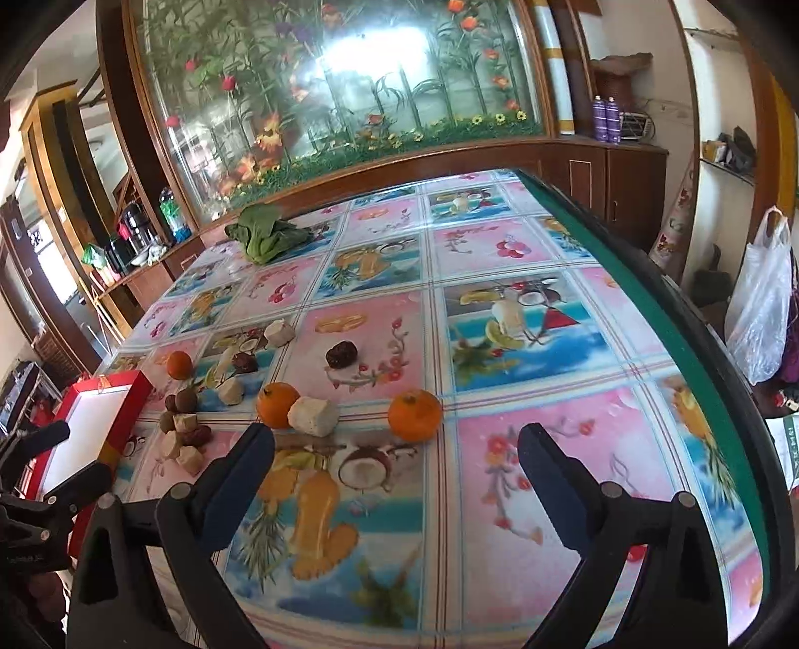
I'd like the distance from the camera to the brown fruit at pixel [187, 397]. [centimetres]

approximately 24.1 centimetres

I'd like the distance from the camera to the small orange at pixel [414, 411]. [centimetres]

approximately 16.8 centimetres

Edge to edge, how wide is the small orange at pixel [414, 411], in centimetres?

approximately 3.0 centimetres

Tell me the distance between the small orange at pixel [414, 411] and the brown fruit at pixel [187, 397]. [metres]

approximately 0.223 metres

